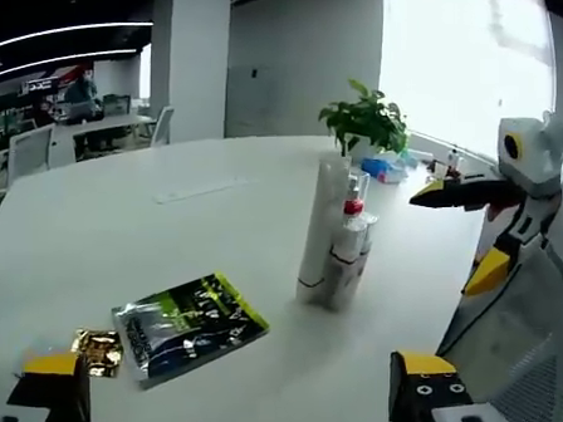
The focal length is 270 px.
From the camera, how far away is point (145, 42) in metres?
4.467

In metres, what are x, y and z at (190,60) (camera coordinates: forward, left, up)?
(2.565, 0.959, 1.743)

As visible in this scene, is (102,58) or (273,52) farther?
(102,58)

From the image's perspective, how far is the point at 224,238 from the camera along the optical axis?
0.455 m

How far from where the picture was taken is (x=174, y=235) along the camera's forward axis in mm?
441

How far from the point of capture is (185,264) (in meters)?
0.373

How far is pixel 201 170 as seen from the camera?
2.590ft

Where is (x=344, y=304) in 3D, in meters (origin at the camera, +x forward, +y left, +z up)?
(0.333, -0.087, -0.122)

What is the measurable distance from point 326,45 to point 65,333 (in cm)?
324.3

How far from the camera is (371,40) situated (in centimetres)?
225.1

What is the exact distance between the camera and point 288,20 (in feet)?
9.193

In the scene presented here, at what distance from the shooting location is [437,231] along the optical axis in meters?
0.610

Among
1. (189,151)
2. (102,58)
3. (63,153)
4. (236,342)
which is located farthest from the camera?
(102,58)

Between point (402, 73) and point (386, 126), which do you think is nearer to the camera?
point (386, 126)

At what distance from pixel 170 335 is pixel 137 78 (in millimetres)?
6374

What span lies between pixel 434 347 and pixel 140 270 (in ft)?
1.409

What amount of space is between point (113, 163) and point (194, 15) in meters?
2.616

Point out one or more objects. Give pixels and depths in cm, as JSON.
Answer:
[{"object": "large white meeting table", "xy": [211, 261], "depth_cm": 38.7}]
